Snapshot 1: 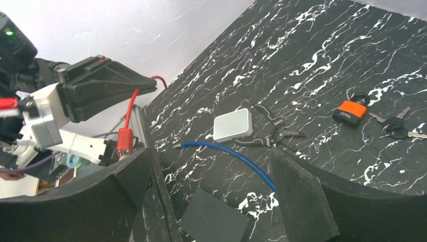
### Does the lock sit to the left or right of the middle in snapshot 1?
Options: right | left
right

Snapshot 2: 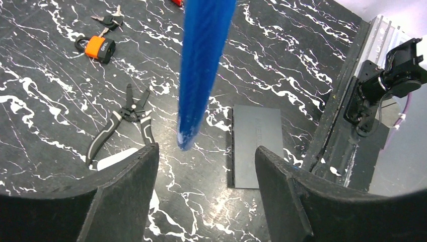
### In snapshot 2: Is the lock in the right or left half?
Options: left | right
left

